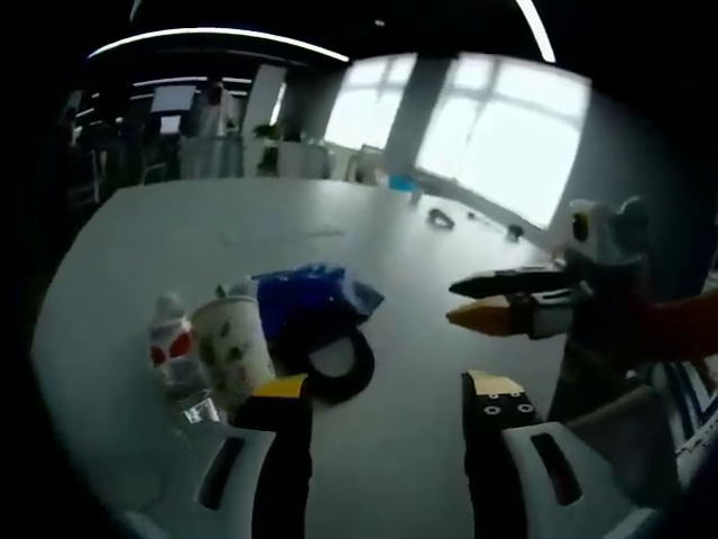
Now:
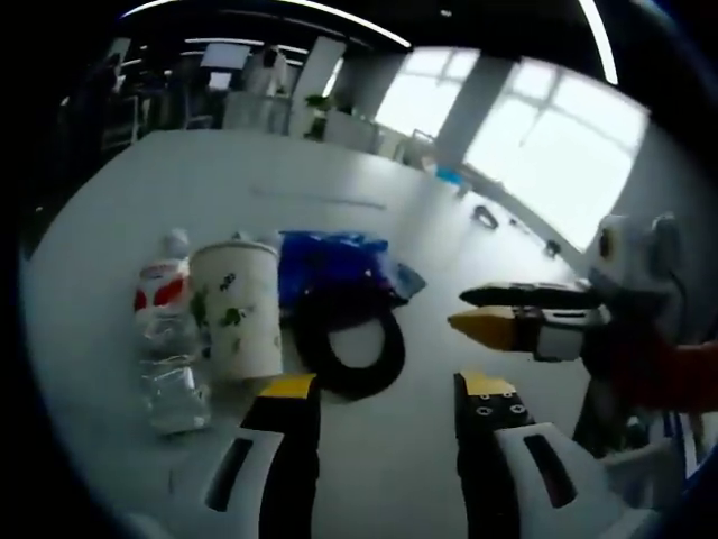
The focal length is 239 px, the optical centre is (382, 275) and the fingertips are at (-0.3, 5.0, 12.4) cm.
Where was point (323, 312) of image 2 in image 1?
[301, 338]
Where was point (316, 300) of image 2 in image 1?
[294, 329]
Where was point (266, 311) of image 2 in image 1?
[258, 345]
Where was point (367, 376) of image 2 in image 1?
[345, 384]
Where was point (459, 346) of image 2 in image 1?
[424, 345]
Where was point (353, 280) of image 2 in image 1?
[320, 307]
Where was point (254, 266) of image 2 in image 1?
[241, 314]
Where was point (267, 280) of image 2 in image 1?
[253, 322]
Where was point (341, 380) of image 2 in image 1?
[324, 388]
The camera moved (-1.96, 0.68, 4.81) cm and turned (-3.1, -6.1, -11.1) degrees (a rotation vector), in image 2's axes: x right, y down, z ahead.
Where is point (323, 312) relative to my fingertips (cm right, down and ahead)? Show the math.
In image 1: (301, 338)
Lens distortion: small
Corrected for the turn = (301, 338) rotated by (3.1, 6.1, 11.1) degrees = (320, 309)
Disparity in x = 320 − 323 = -3 px, too small to triangulate
Estimated depth ≈ 21.1 cm
Right of the camera = (x − centre x) × depth / focal length = (323 − 382) × 21.1 / 239 = -5.2 cm
Down from the camera = (y − centre y) × depth / focal length = (312 − 275) × 21.1 / 239 = 3.3 cm
From the fingertips = (right, down, depth) − fingertips = (-5.2, 3.3, 21.1) − (-0.3, 5.0, 12.4) = (-4.9, -1.7, 8.7) cm
If I closed now, would that point be between the fingertips? no
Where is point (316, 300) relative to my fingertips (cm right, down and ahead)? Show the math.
In image 1: (294, 329)
Lens distortion: small
Corrected for the turn = (294, 329) rotated by (3.1, 6.1, 11.1) degrees = (315, 299)
Disparity in x = 315 − 316 = -1 px, too small to triangulate
Estimated depth ≈ 21.9 cm
Right of the camera ≈ -6.2 cm
Down from the camera ≈ 2.3 cm
From the fingertips = (right, down, depth) − fingertips = (-6.2, 2.3, 21.9) − (-0.3, 5.0, 12.4) = (-5.9, -2.7, 9.5) cm
If I closed now, would that point be between the fingertips? no
